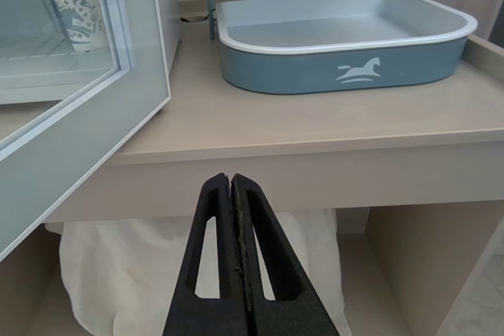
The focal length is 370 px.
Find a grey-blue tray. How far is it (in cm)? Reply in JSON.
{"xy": [341, 45], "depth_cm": 45.5}
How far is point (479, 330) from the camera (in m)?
1.133
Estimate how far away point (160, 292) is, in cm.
69.8
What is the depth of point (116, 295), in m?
0.716
